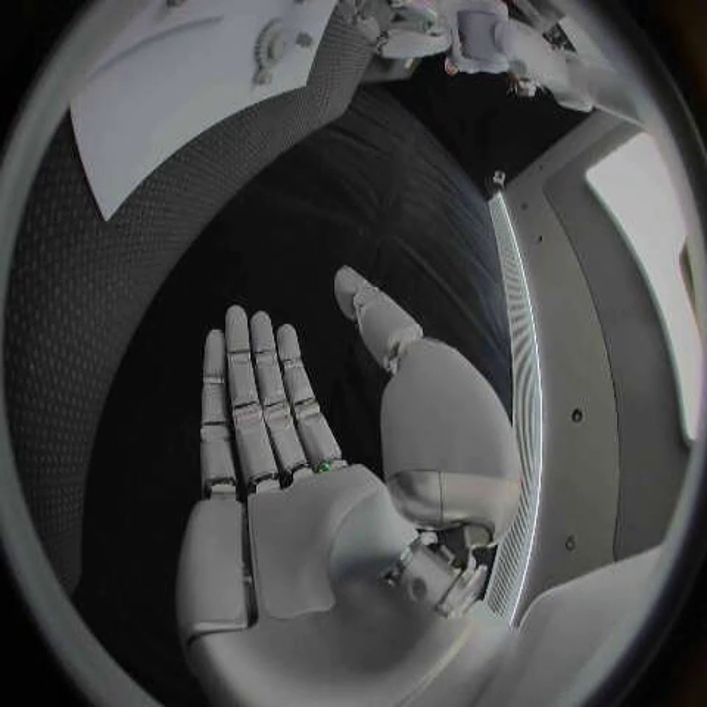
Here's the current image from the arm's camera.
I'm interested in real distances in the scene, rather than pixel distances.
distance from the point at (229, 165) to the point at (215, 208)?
About 61 millimetres.
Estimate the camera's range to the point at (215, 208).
About 252 millimetres.
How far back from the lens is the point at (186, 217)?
About 194 millimetres.
